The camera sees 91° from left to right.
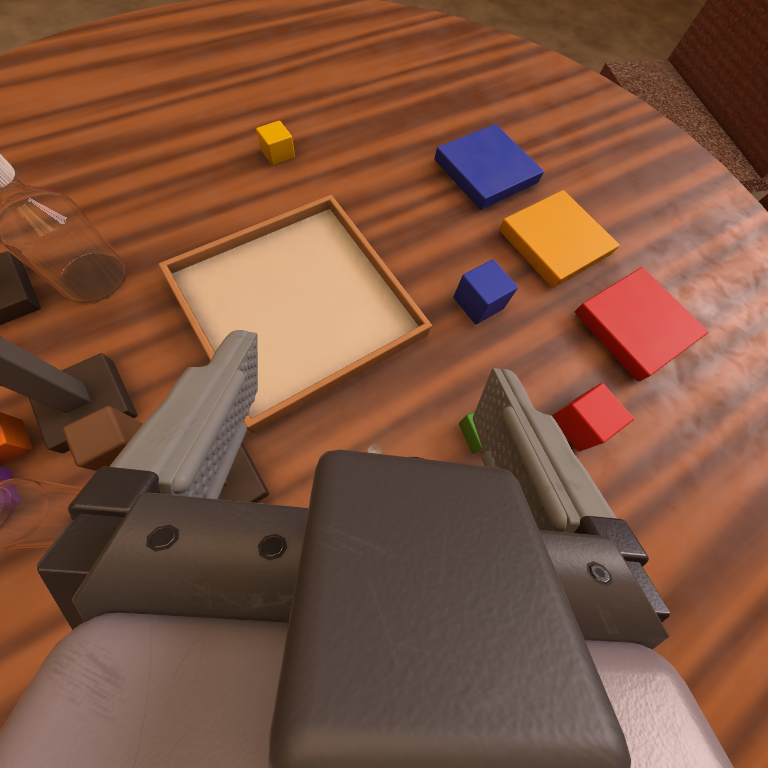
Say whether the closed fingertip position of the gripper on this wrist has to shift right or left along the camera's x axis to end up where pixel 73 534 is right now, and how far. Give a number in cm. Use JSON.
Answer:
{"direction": "left", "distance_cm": 5.3}

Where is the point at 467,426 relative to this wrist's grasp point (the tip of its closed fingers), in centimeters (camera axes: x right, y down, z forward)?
(8.4, 4.3, 19.8)

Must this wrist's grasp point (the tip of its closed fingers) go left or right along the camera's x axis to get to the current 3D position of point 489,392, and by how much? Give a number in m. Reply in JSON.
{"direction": "right", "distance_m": 0.048}

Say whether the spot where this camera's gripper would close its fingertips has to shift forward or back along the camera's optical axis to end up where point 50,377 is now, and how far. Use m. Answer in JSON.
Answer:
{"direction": "forward", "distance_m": 0.134}

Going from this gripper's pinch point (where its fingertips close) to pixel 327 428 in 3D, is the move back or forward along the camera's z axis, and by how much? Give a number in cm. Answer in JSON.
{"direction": "forward", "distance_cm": 20.8}

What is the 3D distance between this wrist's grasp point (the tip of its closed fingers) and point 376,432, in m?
0.216

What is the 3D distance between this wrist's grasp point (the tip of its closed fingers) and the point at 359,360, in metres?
0.215

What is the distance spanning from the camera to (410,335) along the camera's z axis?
38.7 centimetres

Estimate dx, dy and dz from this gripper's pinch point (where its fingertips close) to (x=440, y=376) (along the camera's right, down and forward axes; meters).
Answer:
(0.064, -0.006, 0.239)

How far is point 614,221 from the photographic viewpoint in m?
0.503

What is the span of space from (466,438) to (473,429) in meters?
0.024

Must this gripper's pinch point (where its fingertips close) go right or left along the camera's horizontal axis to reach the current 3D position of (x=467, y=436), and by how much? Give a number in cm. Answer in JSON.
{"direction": "right", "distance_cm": 8.5}

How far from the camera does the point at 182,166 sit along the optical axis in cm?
47.5

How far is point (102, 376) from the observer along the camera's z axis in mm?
346

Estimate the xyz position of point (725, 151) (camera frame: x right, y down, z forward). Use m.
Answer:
(0.996, -0.678, 1.094)

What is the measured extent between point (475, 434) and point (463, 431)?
0.025 meters

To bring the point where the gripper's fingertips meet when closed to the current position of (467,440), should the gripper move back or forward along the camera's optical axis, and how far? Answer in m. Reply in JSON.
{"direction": "forward", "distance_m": 0.209}

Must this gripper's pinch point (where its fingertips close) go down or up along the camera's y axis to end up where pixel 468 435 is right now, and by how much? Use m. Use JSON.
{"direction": "down", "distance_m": 0.052}

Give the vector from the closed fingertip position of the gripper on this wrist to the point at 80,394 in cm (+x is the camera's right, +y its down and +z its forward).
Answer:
(-25.7, 1.1, 16.5)

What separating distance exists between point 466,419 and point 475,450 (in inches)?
1.22
